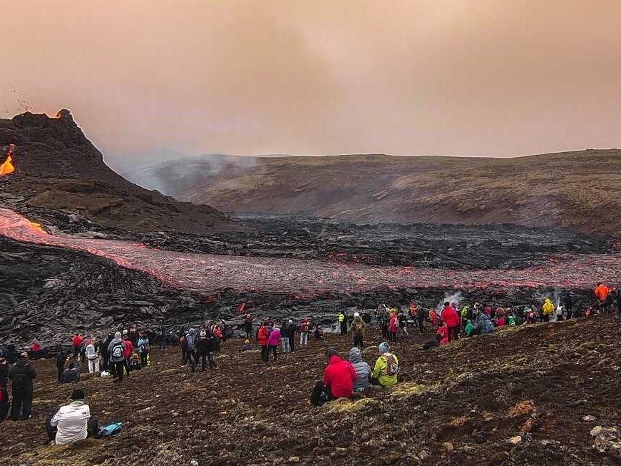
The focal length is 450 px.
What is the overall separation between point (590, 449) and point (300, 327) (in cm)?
2149

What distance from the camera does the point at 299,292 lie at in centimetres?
3957

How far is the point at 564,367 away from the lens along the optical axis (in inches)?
444

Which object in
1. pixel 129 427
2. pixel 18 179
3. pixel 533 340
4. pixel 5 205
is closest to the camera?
pixel 129 427

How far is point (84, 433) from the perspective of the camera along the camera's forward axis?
11.8 meters

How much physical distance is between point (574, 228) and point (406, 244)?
31.1m

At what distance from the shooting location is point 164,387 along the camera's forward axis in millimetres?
17334

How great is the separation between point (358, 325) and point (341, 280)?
73.0ft

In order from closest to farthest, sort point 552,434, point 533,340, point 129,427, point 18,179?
1. point 552,434
2. point 129,427
3. point 533,340
4. point 18,179

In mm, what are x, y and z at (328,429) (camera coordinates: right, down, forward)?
(405, 4464, 10335)

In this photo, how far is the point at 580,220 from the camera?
75.0 metres

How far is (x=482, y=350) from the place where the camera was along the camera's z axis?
609 inches

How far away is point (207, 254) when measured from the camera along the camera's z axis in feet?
172

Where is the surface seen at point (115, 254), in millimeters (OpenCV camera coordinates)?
(-20052, 2220, 46784)

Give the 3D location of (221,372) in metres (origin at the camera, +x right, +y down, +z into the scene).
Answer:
(-3.75, 5.86, 19.13)

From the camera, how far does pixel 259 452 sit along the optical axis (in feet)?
32.2

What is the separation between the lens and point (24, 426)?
13.9 metres

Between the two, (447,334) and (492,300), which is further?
(492,300)

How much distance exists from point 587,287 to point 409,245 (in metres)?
26.4

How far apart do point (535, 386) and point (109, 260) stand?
138 ft

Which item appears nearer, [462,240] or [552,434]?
[552,434]

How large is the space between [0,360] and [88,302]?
2280 centimetres

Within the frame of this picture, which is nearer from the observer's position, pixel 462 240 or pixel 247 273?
pixel 247 273
